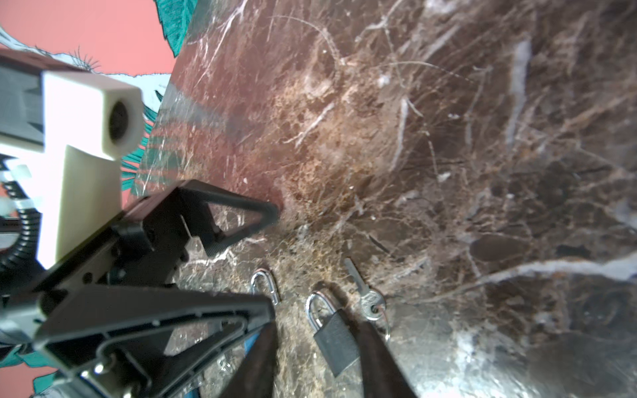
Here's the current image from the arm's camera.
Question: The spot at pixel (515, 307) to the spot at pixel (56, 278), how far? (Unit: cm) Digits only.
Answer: 20.5

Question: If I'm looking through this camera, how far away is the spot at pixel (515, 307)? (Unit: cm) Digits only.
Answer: 9.9

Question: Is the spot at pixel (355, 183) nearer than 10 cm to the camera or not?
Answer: no

